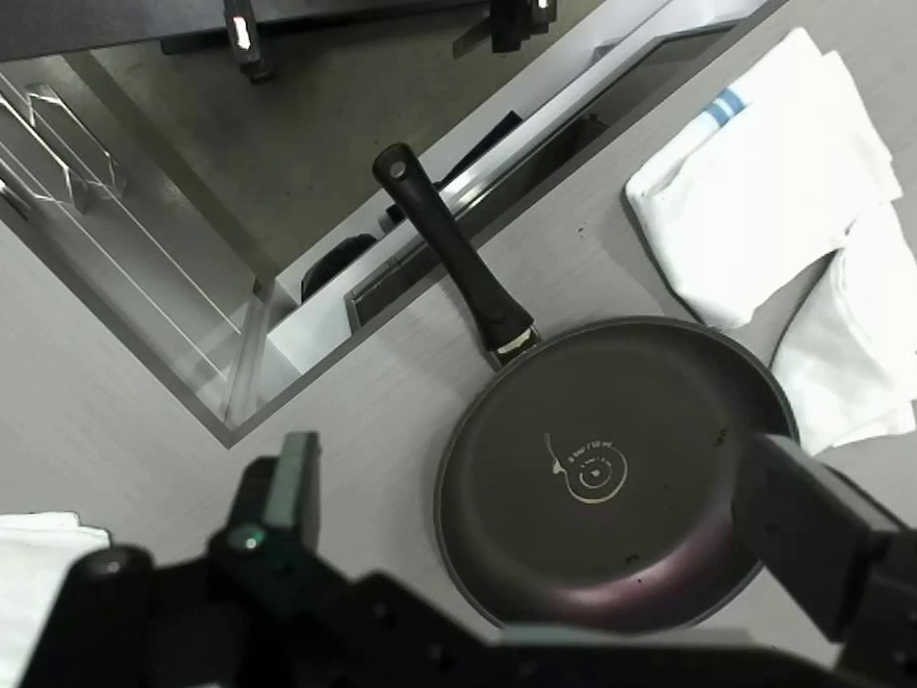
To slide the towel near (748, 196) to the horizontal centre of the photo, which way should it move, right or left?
Left

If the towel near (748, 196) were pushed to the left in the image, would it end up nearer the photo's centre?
Yes

